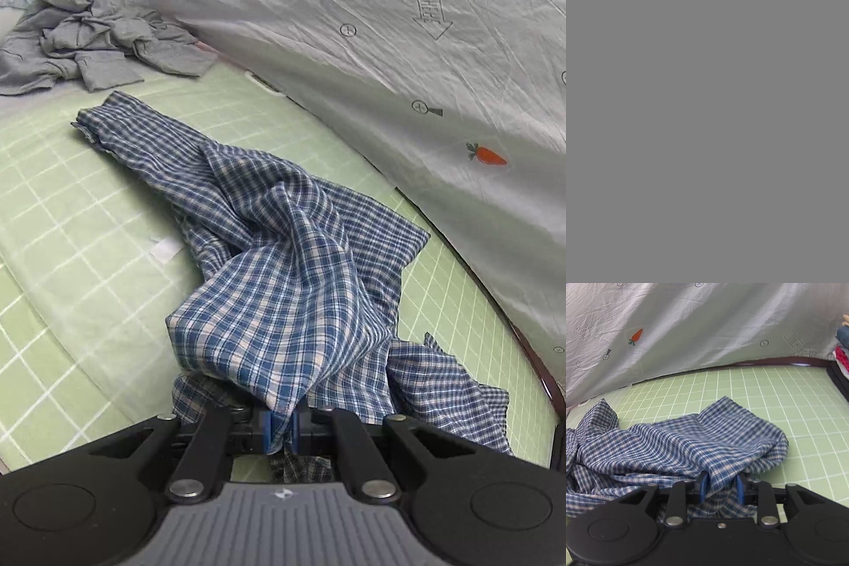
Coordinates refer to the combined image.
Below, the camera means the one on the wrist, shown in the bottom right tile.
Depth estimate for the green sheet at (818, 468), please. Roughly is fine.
About 216mm.
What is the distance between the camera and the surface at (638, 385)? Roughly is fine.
About 566mm.
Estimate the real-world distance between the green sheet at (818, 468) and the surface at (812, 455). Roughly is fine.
About 28mm.
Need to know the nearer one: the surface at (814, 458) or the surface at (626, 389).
The surface at (814, 458).
